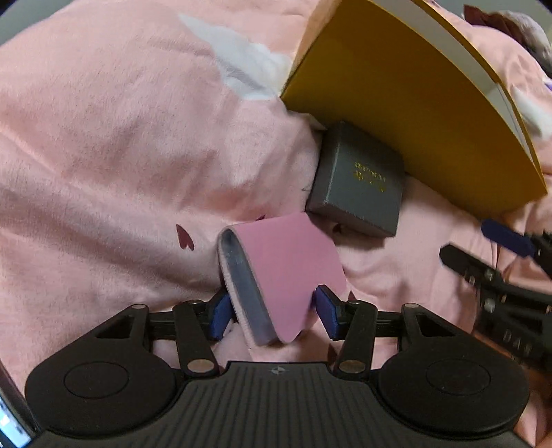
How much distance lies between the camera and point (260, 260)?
0.126 m

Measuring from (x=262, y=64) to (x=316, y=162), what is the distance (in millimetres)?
96

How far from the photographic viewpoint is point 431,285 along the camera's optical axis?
8.51 inches

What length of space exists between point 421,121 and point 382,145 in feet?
0.142

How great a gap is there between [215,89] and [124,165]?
73mm

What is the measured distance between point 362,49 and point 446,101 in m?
0.072

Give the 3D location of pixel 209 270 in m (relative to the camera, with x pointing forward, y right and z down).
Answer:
(0.116, -0.031, 0.019)

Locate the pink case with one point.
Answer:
(286, 268)

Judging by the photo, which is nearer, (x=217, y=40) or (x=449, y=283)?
(x=217, y=40)

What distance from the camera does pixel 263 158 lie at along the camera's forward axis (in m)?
0.154

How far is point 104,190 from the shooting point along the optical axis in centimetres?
8.9

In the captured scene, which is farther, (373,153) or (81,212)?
(373,153)

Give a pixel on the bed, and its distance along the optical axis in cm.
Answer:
(103, 138), 8.6 cm

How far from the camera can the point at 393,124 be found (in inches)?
7.09

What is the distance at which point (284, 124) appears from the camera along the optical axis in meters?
0.162

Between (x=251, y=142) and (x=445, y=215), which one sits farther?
(x=445, y=215)

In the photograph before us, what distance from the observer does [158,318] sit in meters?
0.085

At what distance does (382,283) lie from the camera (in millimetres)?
215

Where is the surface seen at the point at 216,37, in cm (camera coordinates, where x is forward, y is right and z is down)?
(14.8, -4.5, -14.3)
